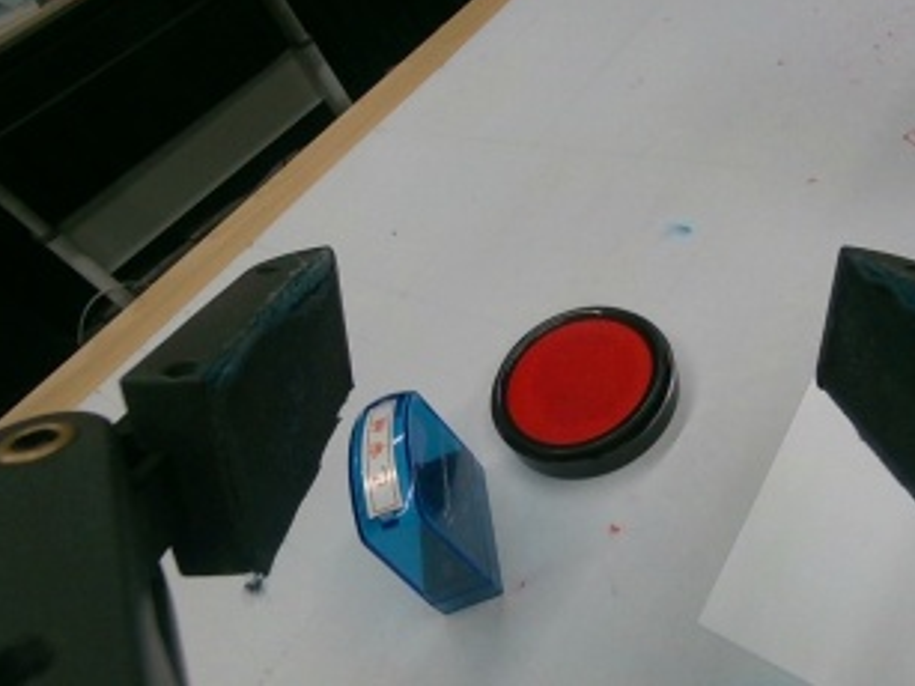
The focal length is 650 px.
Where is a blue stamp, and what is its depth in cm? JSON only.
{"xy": [424, 496], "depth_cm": 17.6}
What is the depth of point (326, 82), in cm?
169.1
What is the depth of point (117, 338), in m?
0.42
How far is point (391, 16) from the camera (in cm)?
178.7
